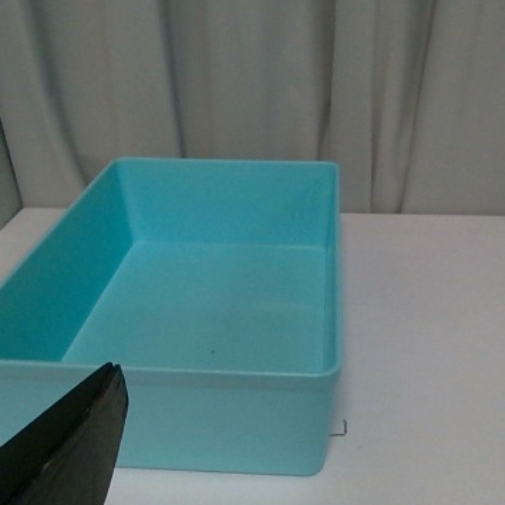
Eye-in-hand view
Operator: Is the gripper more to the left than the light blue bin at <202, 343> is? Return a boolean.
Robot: False
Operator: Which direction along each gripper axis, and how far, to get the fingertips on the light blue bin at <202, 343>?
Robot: Left 90 millimeters, down 253 millimeters, forward 314 millimeters
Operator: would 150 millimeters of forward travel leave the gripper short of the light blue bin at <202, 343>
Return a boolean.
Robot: True
